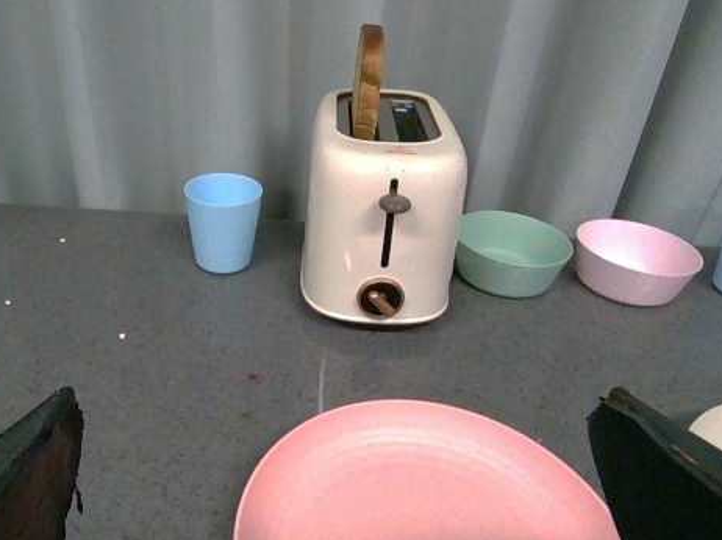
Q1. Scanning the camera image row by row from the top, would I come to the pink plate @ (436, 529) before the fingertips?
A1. no

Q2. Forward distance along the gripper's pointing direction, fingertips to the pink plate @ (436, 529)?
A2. about 18.1 centimeters

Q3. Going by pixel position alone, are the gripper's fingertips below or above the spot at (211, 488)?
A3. above

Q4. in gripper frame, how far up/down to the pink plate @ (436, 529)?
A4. down 26.0 centimeters

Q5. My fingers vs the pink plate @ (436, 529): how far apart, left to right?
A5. right 9.0 centimeters

